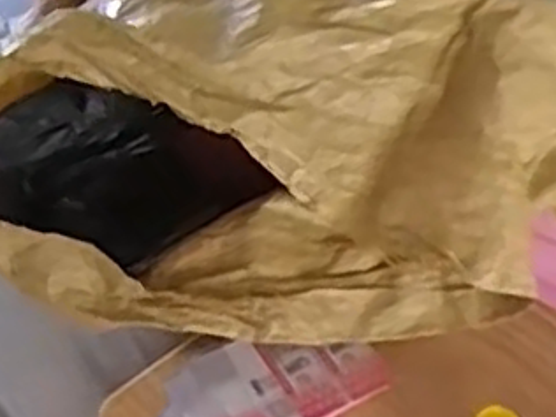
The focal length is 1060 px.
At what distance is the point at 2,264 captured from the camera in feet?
2.41

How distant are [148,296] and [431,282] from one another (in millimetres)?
204

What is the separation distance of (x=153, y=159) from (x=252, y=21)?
0.15m

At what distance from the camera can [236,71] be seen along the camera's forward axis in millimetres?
729

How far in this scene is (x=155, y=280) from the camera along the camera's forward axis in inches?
29.28

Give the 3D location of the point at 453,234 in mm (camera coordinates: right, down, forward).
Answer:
(114, 16, 716)

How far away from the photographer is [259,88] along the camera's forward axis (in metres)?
0.74

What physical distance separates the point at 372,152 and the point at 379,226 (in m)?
0.05

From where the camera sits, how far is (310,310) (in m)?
0.74

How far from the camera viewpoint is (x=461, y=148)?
2.404ft

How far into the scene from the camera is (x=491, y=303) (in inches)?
30.41

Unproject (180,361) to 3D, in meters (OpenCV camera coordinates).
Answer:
(-0.072, 0.111, 0.788)

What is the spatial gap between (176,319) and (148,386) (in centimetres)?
8.2

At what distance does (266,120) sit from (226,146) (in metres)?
0.10

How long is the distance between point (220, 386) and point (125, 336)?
0.19 meters

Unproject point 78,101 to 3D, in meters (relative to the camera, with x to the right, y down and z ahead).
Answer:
(-0.142, -0.076, 0.745)

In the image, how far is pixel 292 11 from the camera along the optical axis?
2.417ft

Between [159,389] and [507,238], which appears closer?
[507,238]

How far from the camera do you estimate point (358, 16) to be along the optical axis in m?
0.74

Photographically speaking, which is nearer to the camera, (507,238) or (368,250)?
(507,238)
